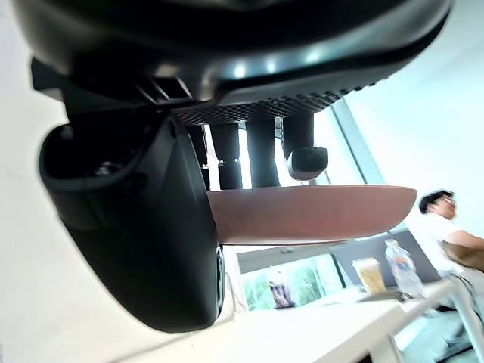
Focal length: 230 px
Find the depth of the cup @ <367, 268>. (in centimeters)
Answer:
That's 78.3 centimeters.
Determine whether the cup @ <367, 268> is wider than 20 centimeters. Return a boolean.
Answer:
False
